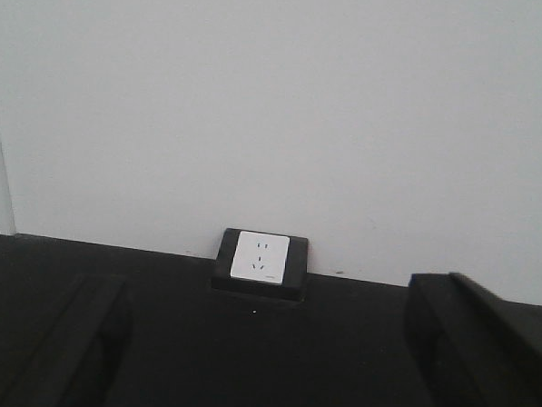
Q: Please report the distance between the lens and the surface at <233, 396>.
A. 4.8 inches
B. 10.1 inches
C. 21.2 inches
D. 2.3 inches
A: C
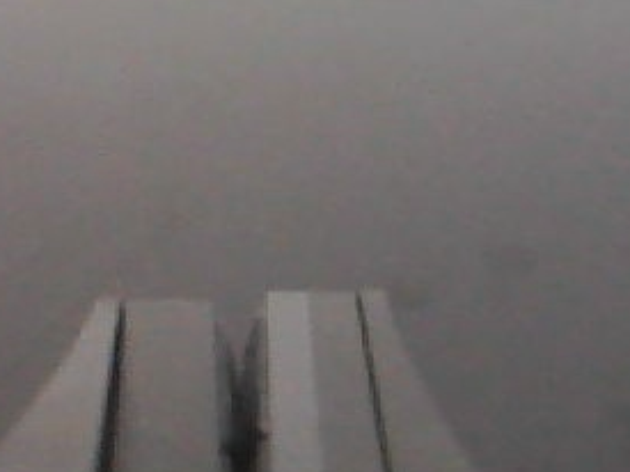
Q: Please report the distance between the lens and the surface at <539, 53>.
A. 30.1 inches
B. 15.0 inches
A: B
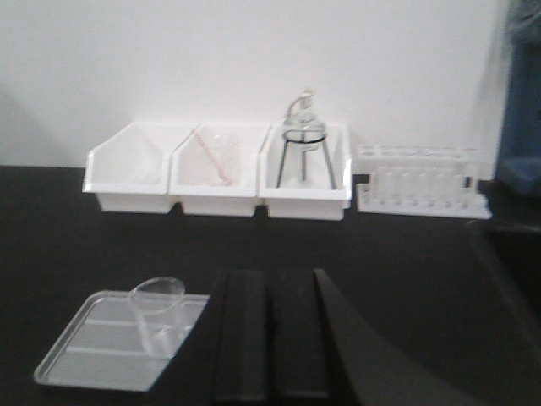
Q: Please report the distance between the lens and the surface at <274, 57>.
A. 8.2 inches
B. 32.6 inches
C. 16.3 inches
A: B
